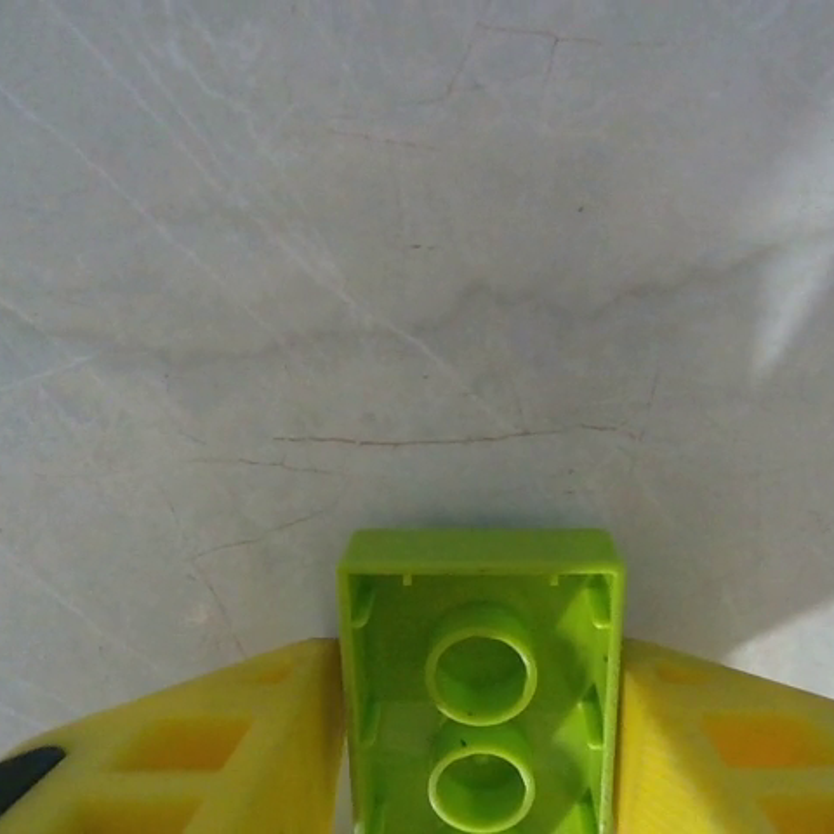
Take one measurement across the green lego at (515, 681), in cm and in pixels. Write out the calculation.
Physical size: about 3.2 cm
Endpoints: (344, 681), (617, 681)
Size in the image = 617 - 344 = 273 px
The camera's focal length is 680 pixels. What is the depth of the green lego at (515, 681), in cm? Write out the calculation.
Distance from the camera = focal length * physical size / size in the image = 680 * 3.2 / 273 = 8.0 cm
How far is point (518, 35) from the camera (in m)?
0.073
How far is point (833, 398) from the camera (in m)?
0.083
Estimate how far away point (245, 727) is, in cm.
6.8
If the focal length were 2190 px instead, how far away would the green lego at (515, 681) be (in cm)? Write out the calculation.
Distance from the camera = focal length * physical size / size in the image = 2190 * 3.2 / 273 = 25.7 cm
